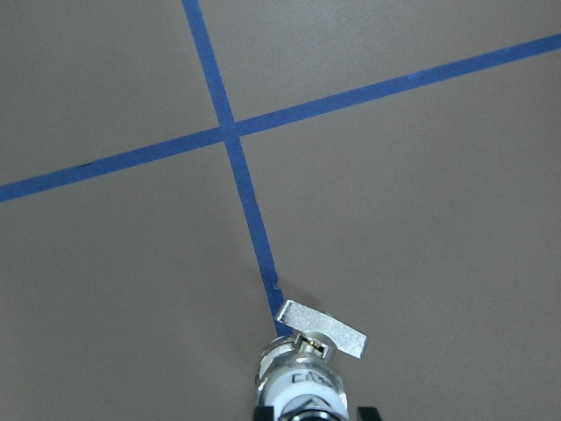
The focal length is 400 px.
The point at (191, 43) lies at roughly 26 centimetres from the camera.
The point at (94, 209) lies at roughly 26 centimetres from the camera.
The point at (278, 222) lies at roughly 26 centimetres from the camera.
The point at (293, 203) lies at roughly 26 centimetres from the camera.
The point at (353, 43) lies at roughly 27 centimetres from the camera.
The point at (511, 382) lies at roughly 26 centimetres from the camera.
